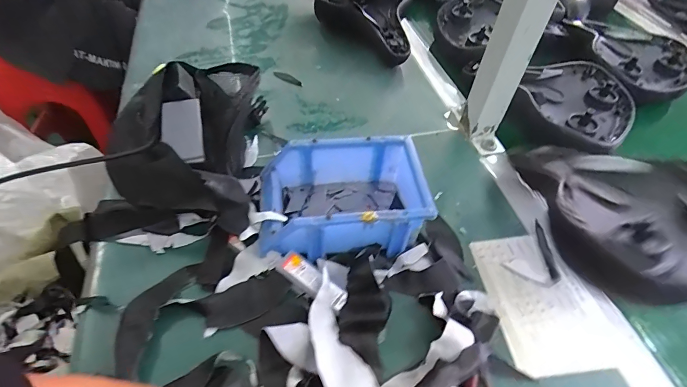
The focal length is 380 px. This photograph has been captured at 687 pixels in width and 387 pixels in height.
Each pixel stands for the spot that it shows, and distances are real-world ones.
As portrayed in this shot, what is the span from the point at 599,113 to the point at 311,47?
528 mm

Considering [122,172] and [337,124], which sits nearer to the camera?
[122,172]

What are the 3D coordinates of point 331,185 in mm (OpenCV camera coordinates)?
(-16, -10, 484)

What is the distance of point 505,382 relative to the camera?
34.7 centimetres

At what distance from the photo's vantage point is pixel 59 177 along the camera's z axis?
83.0cm

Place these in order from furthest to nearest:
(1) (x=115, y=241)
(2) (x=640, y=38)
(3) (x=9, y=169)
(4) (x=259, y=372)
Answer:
(3) (x=9, y=169), (2) (x=640, y=38), (1) (x=115, y=241), (4) (x=259, y=372)

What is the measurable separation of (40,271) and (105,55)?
0.624 m

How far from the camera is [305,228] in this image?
36.5 cm

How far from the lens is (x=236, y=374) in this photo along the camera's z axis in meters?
0.339

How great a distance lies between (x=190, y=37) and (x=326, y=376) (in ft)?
2.673

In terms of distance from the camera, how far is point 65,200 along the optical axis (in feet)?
2.792

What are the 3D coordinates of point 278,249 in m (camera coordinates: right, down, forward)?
(-0.068, 0.058, 0.390)

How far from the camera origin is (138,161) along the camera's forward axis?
16.95 inches

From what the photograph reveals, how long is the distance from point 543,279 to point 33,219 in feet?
3.256

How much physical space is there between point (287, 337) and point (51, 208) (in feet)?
2.559

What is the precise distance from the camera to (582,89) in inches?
24.49

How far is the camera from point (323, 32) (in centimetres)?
78.8

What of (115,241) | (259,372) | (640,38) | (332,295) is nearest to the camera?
(259,372)

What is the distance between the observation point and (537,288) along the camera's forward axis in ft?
1.354

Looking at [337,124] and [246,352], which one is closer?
[246,352]

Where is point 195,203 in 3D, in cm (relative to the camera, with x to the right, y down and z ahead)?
(-15.9, 1.0, 40.3)

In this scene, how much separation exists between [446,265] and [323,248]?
131 millimetres

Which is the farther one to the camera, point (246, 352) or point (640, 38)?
point (640, 38)
